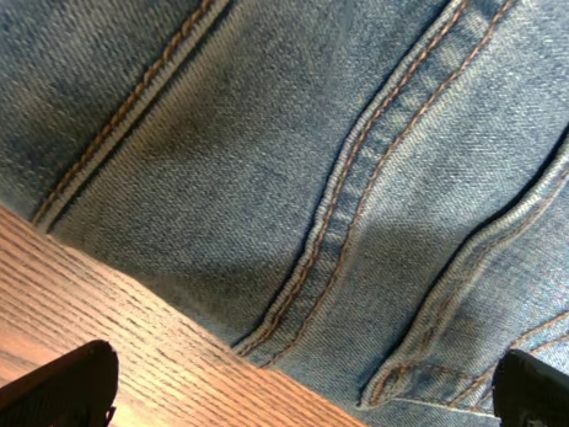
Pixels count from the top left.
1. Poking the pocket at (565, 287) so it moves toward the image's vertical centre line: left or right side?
Right.
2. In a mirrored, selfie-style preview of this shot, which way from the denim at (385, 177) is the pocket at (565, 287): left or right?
Left.
